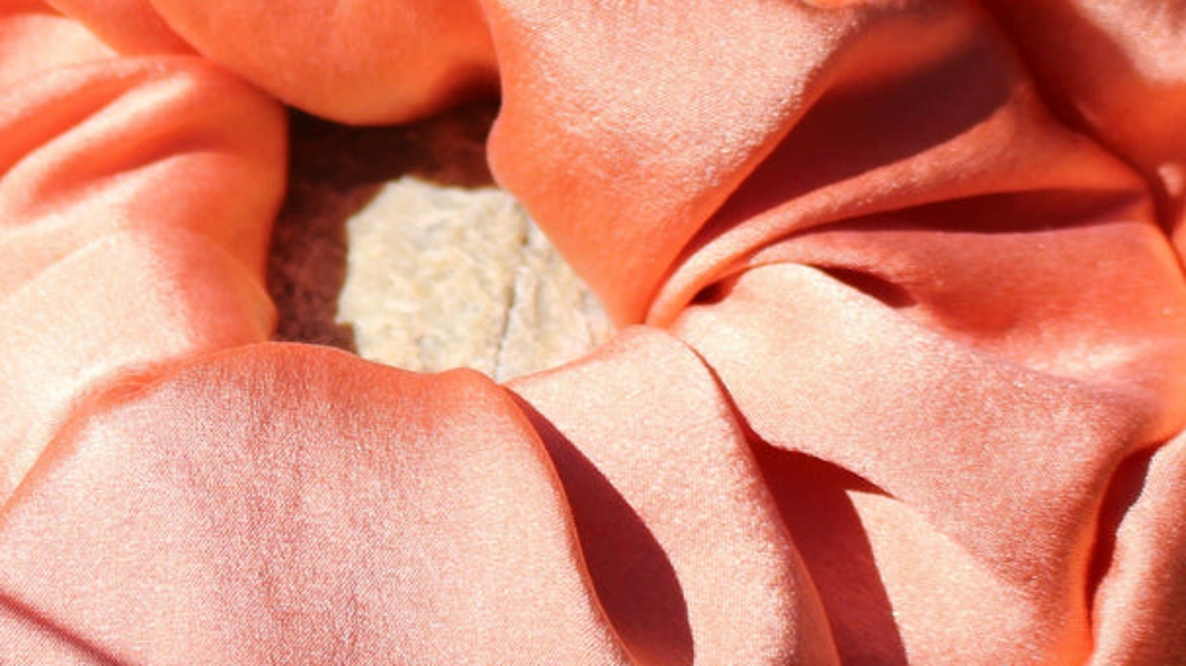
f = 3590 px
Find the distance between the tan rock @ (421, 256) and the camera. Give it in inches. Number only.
9.4
